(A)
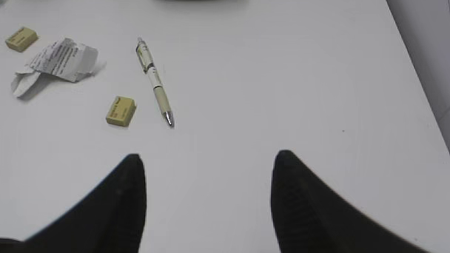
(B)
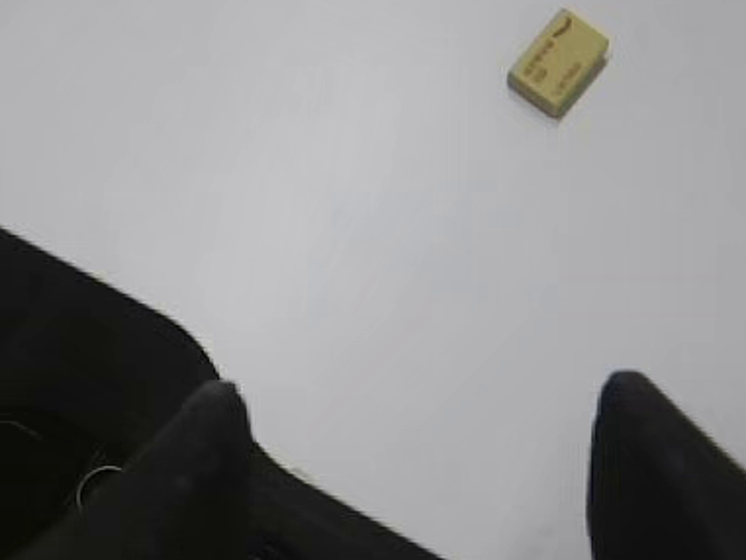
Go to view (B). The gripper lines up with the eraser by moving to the right.
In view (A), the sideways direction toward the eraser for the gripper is left.
